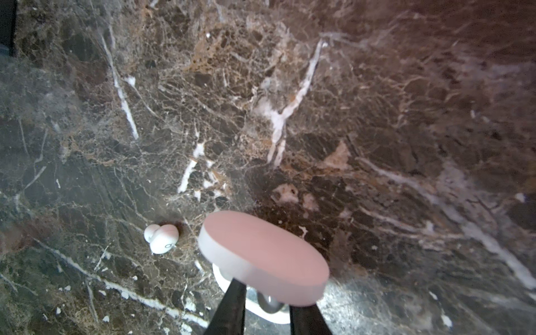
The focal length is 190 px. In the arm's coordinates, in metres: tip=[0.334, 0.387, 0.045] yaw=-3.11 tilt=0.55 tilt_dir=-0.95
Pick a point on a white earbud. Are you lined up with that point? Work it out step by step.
White earbud: at (160, 236)
Where the gripper would land: (277, 257)
Offset right in the picture ≈ -0.079 m
Offset up in the picture ≈ 0.009 m
Picture right, in the arm's axes = (cos(yaw), sin(yaw)) = (cos(-3.11), sin(-3.11)) = (-1.000, -0.032)
Picture up, in the arm's axes = (-sin(yaw), cos(yaw)) = (0.032, -1.000)
Move = offset right × picture right + offset up × picture up = -0.079 × (-1.000, -0.032) + 0.009 × (0.032, -1.000) = (0.079, -0.006) m
Goal = tip + move = (0.334, 0.387) + (0.079, -0.006) = (0.413, 0.381) m
Length of the move = √(0.079² + (-0.006)²) = 0.079 m
Lined up (within 0.02 m)? 0.079 ≥ 0.02, so no
